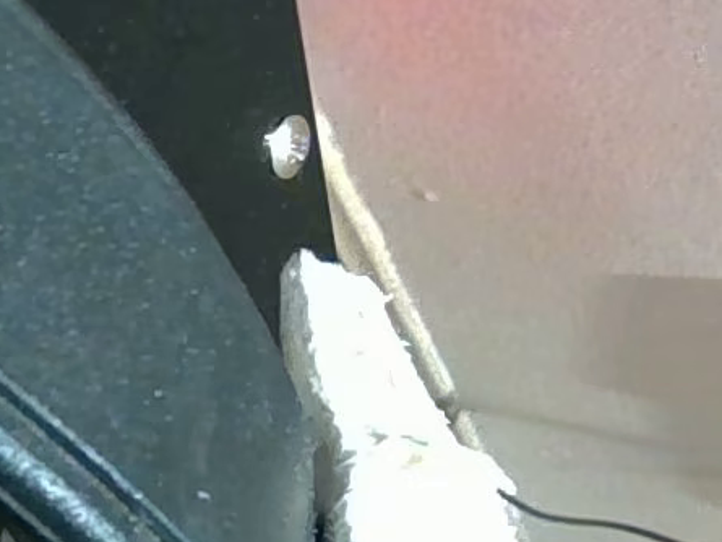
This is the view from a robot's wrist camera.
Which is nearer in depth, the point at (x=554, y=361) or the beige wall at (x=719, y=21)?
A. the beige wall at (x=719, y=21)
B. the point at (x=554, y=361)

A

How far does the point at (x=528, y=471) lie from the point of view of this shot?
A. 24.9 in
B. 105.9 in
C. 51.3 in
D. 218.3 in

A

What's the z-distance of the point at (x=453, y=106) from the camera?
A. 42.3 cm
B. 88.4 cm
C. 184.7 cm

A

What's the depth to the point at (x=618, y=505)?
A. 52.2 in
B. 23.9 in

B

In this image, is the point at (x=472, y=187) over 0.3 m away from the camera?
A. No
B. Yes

B

